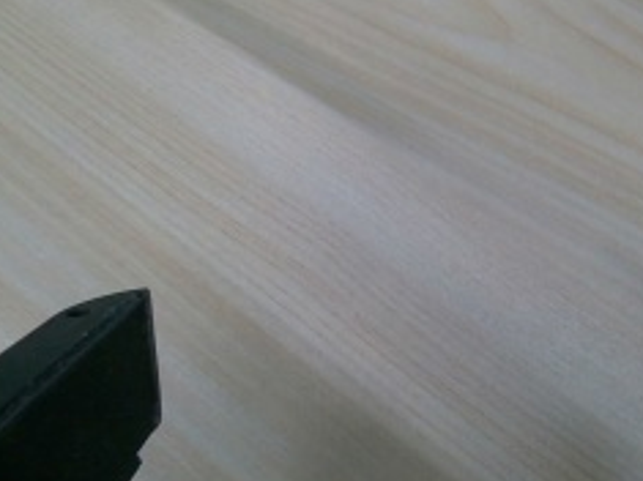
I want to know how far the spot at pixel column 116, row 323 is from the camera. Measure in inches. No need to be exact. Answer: 3 in
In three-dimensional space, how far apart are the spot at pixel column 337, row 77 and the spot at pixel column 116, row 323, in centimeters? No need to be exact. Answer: 10 cm
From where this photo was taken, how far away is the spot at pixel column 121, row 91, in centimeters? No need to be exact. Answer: 17 cm
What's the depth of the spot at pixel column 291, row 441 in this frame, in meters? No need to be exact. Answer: 0.12 m
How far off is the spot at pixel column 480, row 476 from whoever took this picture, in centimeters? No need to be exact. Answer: 12 cm
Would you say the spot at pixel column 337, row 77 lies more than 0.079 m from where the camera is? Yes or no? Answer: yes
